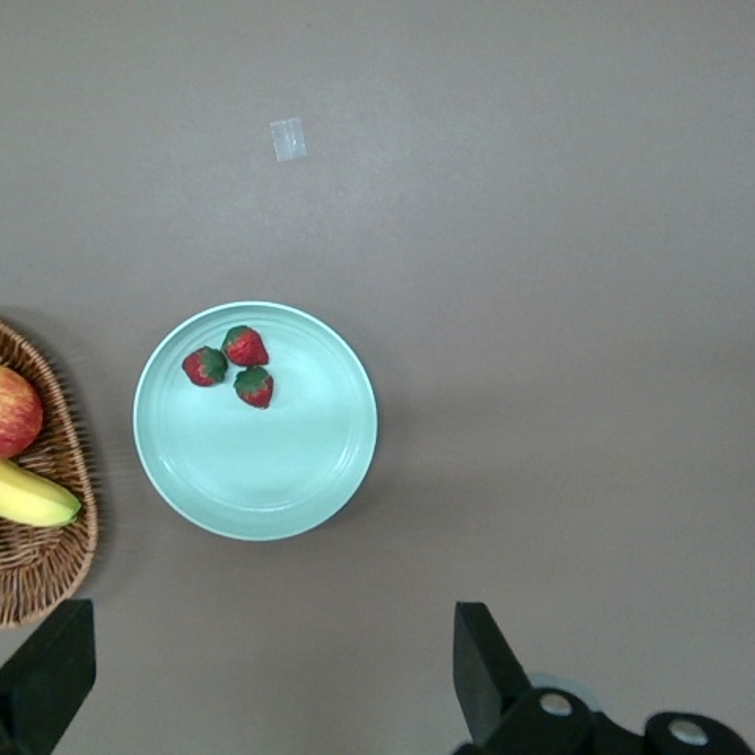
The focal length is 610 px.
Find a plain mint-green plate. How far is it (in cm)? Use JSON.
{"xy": [252, 472], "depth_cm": 51.9}
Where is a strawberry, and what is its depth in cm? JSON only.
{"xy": [244, 349], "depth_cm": 47.9}
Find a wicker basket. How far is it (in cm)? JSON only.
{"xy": [38, 567], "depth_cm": 53.2}
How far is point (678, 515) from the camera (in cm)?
51.8
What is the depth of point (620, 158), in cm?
47.1
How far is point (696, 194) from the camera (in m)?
0.47
